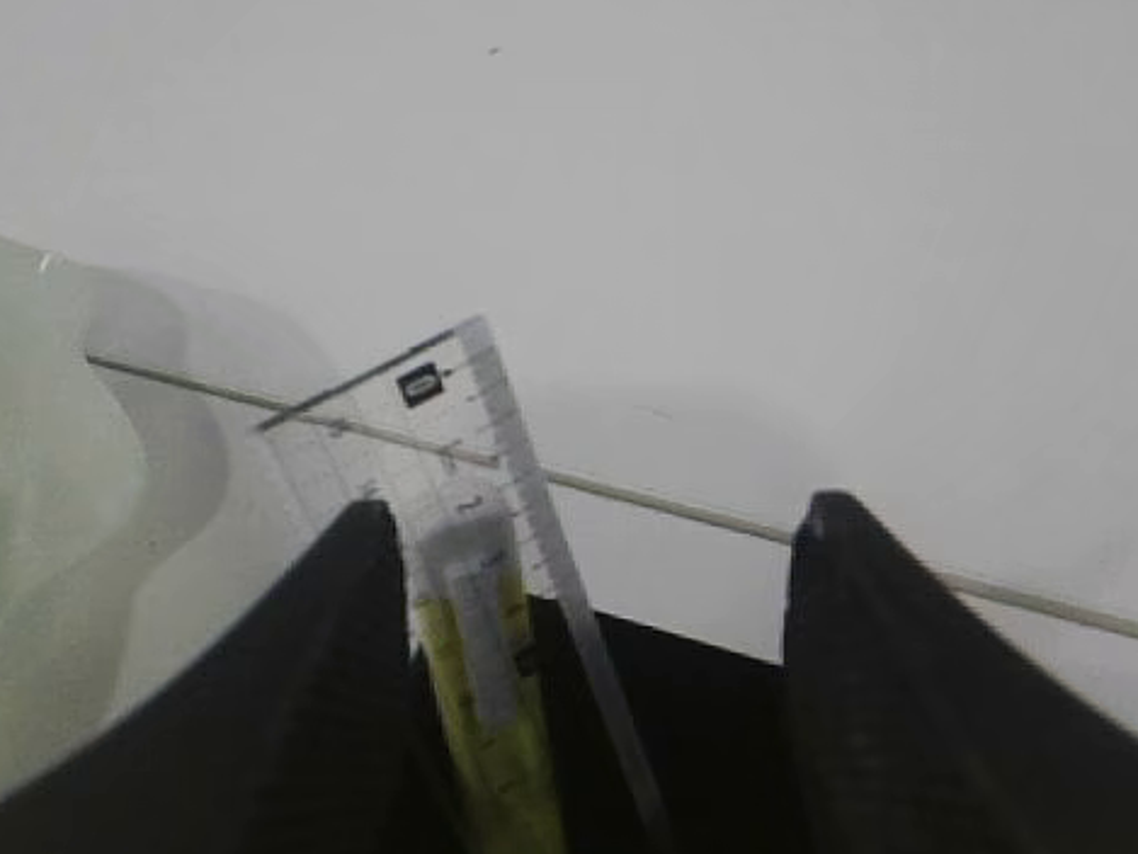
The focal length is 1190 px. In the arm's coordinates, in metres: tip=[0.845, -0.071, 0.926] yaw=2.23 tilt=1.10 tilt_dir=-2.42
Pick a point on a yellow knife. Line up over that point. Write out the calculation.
Yellow knife: at (493, 743)
Where the gripper would land: (641, 727)
Error right in the image ~ -0.021 m
Error up in the image ~ 0.000 m
Image right, in the arm's axes = (cos(yaw), sin(yaw)) = (cos(2.23), sin(2.23)) = (-0.612, 0.790)
Image up, in the arm's axes = (-sin(yaw), cos(yaw)) = (-0.790, -0.612)
Move = error right * image right + error up * image up = -0.021 * (-0.612, 0.790) + 0.000 * (-0.790, -0.612) = (0.013, -0.017) m
Goal = tip + move = (0.845, -0.071) + (0.013, -0.017) = (0.858, -0.088) m
Distance to move = sqrt(0.013**2 + (-0.017)**2) = 0.021 m
Already lined up (within 0.02 m)? 0.021 >= 0.02, so no
